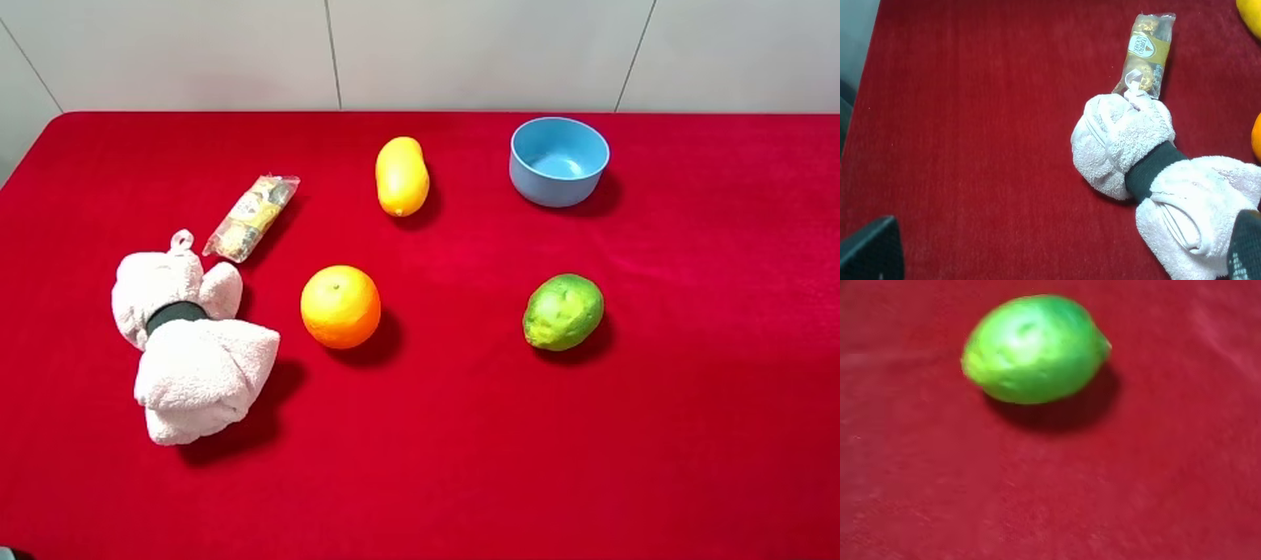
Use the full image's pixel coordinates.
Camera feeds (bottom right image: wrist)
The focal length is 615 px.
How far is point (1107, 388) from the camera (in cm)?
41.4
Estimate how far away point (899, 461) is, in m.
0.402
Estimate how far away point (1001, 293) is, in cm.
42.8
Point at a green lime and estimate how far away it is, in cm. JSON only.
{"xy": [1035, 348], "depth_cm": 35.6}
